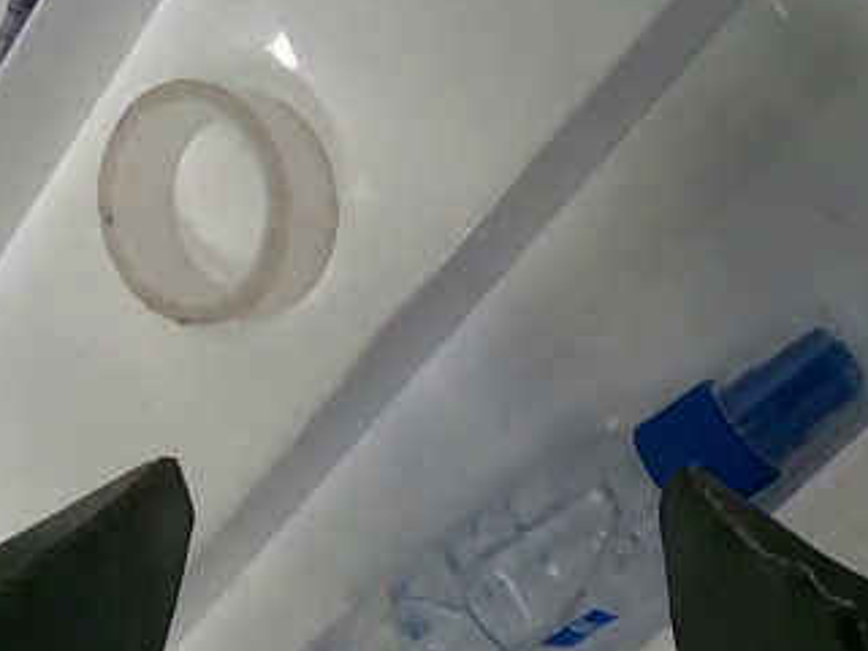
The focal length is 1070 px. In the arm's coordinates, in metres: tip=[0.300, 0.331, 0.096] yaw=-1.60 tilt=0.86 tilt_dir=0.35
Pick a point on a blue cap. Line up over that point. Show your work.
Blue cap: at (706, 440)
Going straight down, the gripper lands at: (579, 421)
Offset right in the image ~ 0.031 m
Offset up in the image ~ 0.002 m
Image right, in the arm's axes = (cos(yaw), sin(yaw)) = (cos(-1.60), sin(-1.60)) = (-0.029, -1.000)
Image up, in the arm's axes = (-sin(yaw), cos(yaw)) = (1.000, -0.029)
Move = offset right * image right + offset up * image up = 0.031 * (-0.029, -1.000) + 0.002 * (1.000, -0.029) = (0.001, -0.031) m
Goal = tip + move = (0.300, 0.331) + (0.001, -0.031) = (0.301, 0.300) m
Distance to move = sqrt(0.001**2 + (-0.031)**2) = 0.031 m
Already lined up (within 0.02 m)? 0.031 >= 0.02, so no
